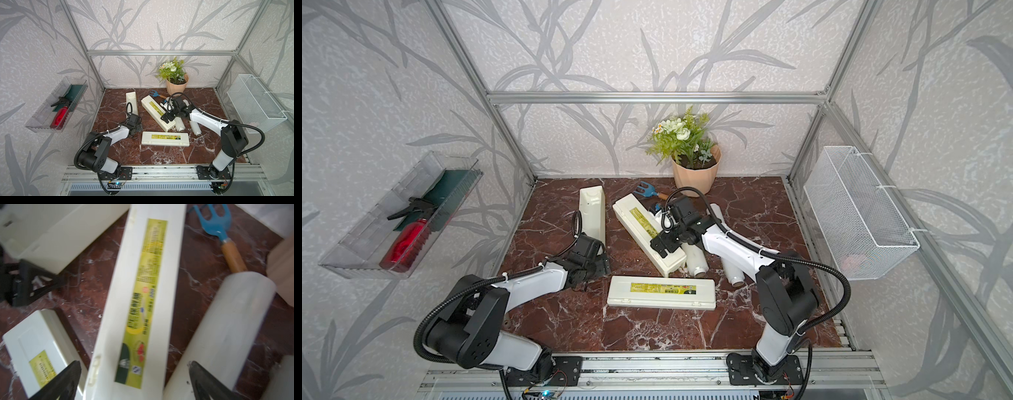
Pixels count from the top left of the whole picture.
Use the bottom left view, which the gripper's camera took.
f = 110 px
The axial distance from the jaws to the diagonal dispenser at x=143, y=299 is 6.5 centimeters.
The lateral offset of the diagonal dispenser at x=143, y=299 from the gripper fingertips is 1.2 centimeters right.
